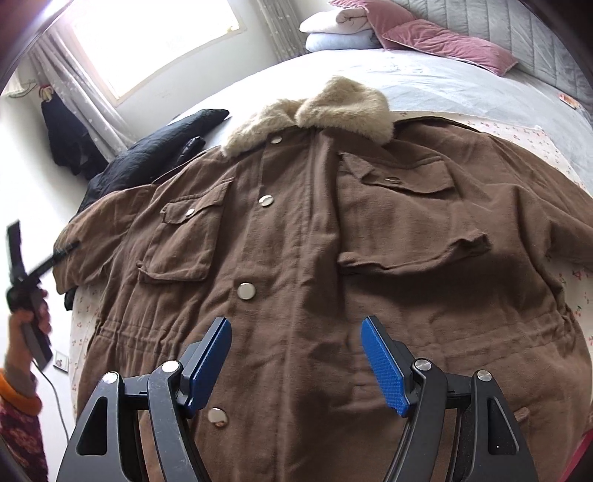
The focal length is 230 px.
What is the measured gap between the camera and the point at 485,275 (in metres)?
0.120

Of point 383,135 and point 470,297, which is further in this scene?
point 383,135

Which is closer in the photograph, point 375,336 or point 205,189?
point 375,336

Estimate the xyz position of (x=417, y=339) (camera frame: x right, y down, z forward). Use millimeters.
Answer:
(75, 48, 122)

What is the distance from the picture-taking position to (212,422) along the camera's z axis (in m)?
0.116

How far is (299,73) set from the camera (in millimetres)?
673

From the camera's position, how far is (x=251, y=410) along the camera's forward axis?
0.118 metres

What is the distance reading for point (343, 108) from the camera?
0.229 metres

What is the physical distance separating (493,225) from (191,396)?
0.218m

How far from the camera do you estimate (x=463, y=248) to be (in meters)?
0.115

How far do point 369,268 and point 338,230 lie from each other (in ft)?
0.142

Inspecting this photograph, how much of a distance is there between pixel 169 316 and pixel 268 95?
0.678 meters

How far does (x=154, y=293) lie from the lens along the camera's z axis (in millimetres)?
209

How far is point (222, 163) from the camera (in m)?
0.284

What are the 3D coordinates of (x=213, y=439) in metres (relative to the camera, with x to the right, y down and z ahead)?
(-0.054, 0.115, 0.109)

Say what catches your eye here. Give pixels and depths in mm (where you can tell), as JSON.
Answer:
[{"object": "large brown coat", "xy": [296, 259], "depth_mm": 178}, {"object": "bed", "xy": [426, 85], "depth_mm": 365}, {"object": "orange-cuffed sleeve", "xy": [18, 397]}]

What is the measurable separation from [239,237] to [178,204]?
0.119 m
